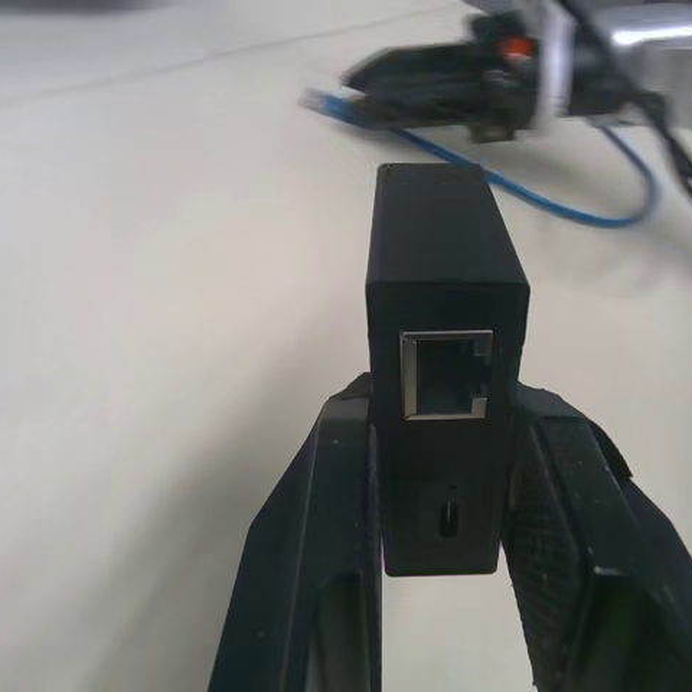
How wide do my fingers need to spread to hold the box? Tell me briefly.
The box has a width of 0.7 inches.
Estimate the camera's range to the box. Tell me briefly.
The distance between the lens and the box is 2.9 inches.
What is the real-world size of the box at its longest? Tell me briefly.
The estimated length of the box is 2.9 inches.
